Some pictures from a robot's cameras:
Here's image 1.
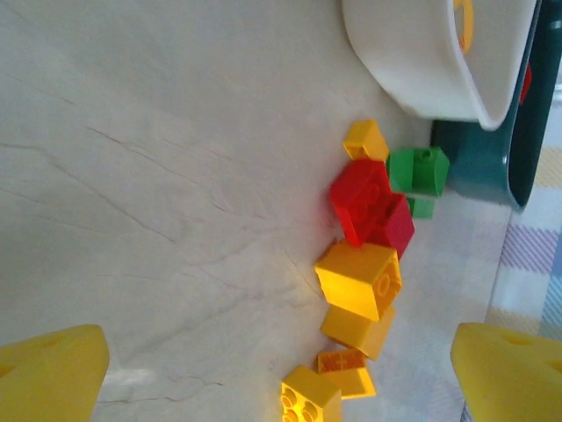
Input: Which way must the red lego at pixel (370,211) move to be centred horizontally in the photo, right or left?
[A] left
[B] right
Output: [A] left
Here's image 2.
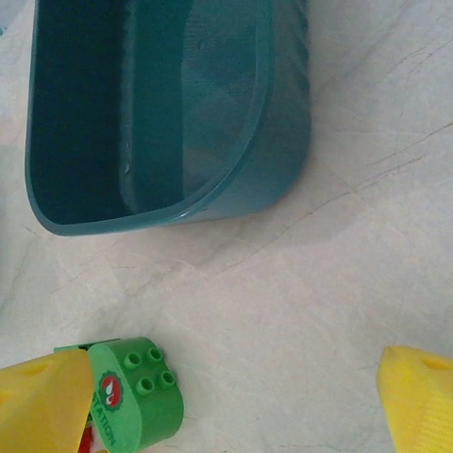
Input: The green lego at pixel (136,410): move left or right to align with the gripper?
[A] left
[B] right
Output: [B] right
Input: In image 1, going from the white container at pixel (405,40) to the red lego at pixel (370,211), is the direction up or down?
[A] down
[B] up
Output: [A] down
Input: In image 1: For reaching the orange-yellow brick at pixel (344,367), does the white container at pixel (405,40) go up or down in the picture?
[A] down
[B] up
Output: [A] down
